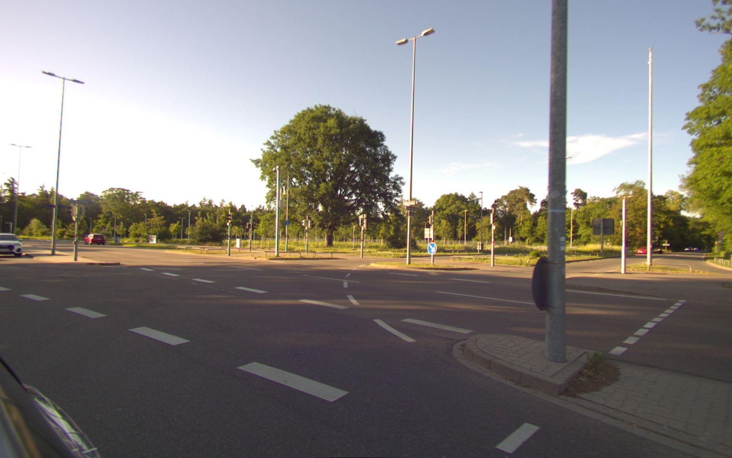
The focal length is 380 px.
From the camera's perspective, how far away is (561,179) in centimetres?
416

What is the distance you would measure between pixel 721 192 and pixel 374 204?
39670mm

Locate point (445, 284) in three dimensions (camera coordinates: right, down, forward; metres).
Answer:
(2.69, 1.74, 12.02)

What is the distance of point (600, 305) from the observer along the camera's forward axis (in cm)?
833

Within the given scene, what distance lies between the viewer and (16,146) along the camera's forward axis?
47.4 meters

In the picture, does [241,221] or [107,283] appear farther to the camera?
[241,221]

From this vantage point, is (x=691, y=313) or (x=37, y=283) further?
(x=37, y=283)

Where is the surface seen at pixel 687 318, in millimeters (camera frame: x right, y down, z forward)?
(6116, 1645, 7102)

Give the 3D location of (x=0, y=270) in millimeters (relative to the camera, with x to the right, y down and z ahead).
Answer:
(-15459, 1774, 16358)

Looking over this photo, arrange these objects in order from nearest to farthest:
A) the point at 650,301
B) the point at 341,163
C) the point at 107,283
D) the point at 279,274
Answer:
the point at 650,301 < the point at 107,283 < the point at 279,274 < the point at 341,163

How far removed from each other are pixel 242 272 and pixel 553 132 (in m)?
13.7

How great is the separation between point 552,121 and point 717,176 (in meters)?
43.8

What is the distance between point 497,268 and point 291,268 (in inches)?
460

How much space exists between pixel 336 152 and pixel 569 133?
48.8 meters

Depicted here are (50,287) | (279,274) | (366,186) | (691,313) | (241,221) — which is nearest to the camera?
(691,313)

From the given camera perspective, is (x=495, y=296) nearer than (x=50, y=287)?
Yes

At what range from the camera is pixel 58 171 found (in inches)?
1047

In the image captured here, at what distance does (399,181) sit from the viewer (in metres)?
54.2

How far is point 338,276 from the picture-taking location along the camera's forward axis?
1417 centimetres

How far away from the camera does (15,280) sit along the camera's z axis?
40.9ft

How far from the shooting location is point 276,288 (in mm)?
10754

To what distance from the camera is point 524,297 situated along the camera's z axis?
9530 millimetres

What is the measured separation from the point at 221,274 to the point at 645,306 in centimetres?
1320
